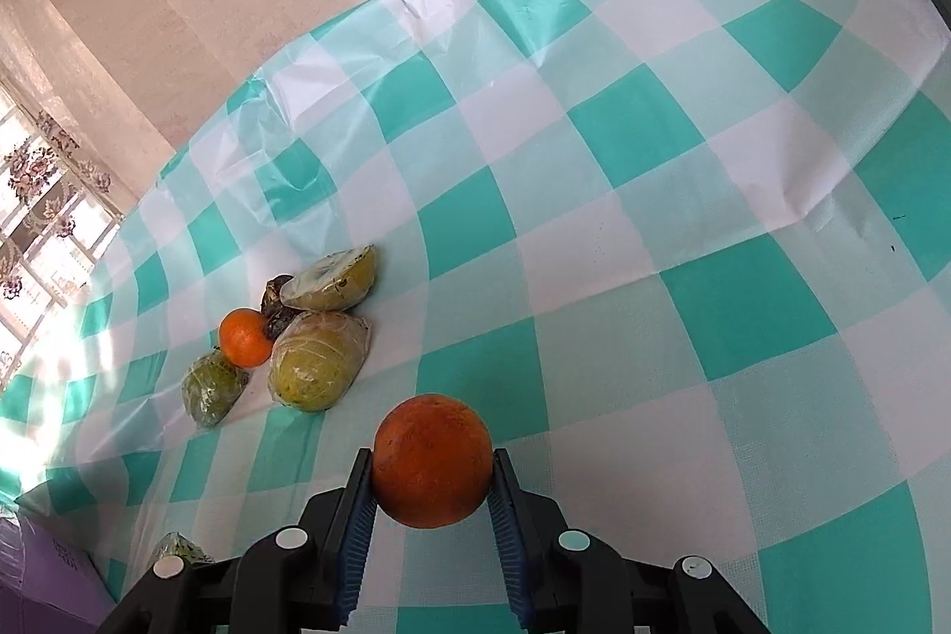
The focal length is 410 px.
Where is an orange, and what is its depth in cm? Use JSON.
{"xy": [430, 447], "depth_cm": 10.1}
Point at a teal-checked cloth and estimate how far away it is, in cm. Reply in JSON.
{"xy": [649, 168], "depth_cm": 16.3}
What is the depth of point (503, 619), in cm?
10.3
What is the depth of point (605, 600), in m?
0.057
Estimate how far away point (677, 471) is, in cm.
10.2
